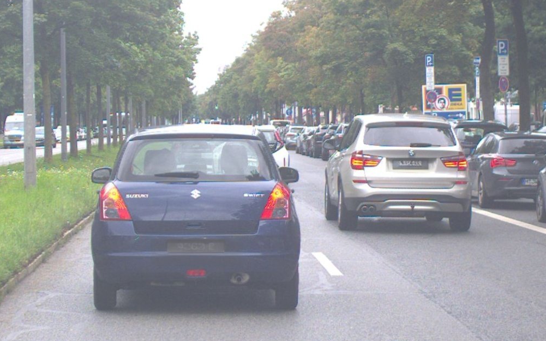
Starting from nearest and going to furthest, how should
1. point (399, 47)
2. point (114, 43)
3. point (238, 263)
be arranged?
point (238, 263), point (114, 43), point (399, 47)

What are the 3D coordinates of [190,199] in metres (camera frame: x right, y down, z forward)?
(-0.63, 0.22, 14.13)

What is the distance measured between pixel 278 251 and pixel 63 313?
193 cm

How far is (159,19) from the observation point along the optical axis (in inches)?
2094

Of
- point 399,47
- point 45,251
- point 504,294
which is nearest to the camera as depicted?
point 504,294

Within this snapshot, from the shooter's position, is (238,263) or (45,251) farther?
(45,251)

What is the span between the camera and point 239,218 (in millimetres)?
14080

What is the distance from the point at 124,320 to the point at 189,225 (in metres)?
0.91

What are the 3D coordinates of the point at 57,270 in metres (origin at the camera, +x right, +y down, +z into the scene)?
(-2.21, 1.02, 19.07)

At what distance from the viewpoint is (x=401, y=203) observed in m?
25.0

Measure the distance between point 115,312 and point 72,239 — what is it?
7256 mm

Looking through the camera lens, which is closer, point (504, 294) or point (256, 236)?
point (256, 236)

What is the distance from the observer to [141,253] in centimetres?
1401

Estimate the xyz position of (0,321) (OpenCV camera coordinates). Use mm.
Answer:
(-2080, 1140, 14228)

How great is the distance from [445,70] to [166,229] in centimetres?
5053

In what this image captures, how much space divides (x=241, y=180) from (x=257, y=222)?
0.35 metres

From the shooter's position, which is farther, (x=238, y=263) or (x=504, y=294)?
(x=504, y=294)

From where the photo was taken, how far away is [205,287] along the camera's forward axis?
14.0 metres

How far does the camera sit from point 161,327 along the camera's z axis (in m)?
13.8

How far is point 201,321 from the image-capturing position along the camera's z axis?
14.2 metres

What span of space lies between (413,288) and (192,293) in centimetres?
335

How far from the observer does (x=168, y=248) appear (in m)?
14.0

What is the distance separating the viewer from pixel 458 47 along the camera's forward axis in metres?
71.3
